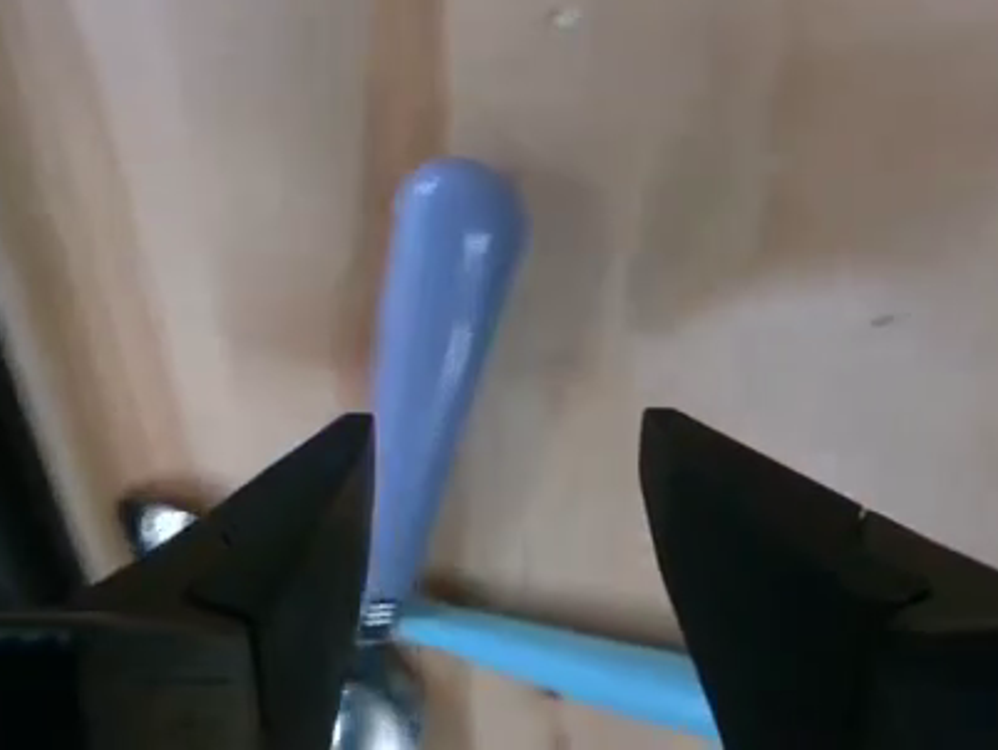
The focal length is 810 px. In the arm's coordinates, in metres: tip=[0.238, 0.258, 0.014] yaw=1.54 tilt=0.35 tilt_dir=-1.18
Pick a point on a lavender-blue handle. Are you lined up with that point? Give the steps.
Lavender-blue handle: at (438, 341)
Going straight down, the gripper lands at: (541, 397)
Error right in the image: about -0.012 m
Error up in the image: about 0.015 m
Image right, in the arm's axes = (cos(yaw), sin(yaw)) = (cos(1.54), sin(1.54)) = (0.031, 1.000)
Image up, in the arm's axes = (-sin(yaw), cos(yaw)) = (-1.000, 0.031)
Move = error right * image right + error up * image up = -0.012 * (0.031, 1.000) + 0.015 * (-1.000, 0.031) = (-0.015, -0.012) m
Goal = tip + move = (0.238, 0.258) + (-0.015, -0.012) = (0.223, 0.246) m
Distance to move = sqrt((-0.015)^2 + (-0.012)^2) = 0.019 m
Lined up (within 0.02 m)? 0.019 < 0.02, so yes
